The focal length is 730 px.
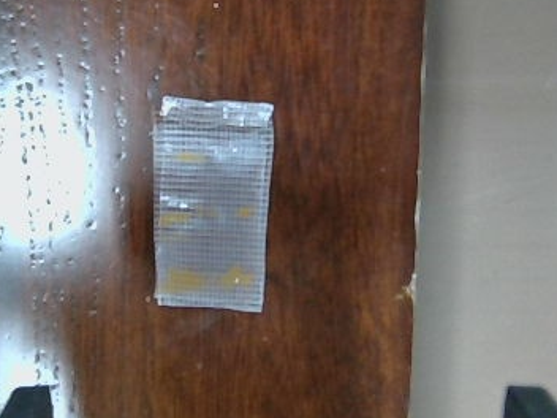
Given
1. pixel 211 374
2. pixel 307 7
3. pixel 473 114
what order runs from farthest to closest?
pixel 473 114 → pixel 211 374 → pixel 307 7

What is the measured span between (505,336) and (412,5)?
0.973 ft

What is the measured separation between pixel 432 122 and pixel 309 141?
0.226 m

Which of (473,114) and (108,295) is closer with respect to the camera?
(108,295)

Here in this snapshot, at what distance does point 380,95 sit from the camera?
0.205m

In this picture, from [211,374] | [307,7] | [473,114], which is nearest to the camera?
[307,7]

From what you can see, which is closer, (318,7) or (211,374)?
(318,7)

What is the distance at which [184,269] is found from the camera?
21.2cm

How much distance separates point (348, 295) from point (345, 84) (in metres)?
0.061

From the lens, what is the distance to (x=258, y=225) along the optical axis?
0.210 metres

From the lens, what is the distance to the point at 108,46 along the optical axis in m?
0.197

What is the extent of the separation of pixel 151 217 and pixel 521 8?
280 millimetres

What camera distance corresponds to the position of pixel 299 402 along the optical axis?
8.88 inches

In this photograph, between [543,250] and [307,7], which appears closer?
[307,7]

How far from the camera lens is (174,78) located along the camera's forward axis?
200mm

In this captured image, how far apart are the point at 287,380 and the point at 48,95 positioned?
0.109 metres

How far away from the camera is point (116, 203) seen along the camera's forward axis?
0.207 m

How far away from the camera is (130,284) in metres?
0.213

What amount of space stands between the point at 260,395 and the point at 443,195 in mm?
234

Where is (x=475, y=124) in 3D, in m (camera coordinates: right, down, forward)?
(0.108, -0.047, 0.418)

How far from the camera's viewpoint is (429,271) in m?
0.437

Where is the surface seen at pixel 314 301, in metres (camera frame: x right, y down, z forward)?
(0.010, 0.027, 0.218)

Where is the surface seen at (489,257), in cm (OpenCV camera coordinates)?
(12.0, 2.7, 43.7)
